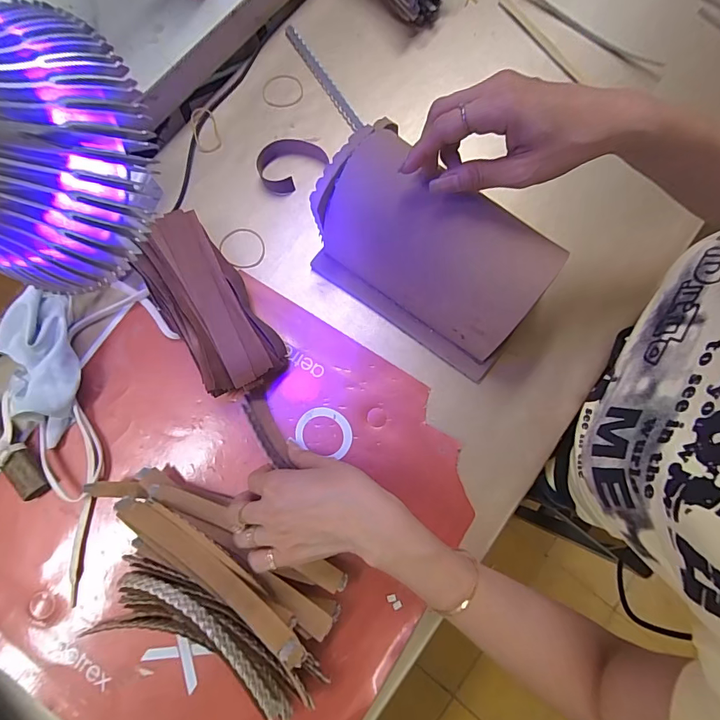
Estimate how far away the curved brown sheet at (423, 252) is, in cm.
37.6
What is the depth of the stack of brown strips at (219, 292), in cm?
40.6
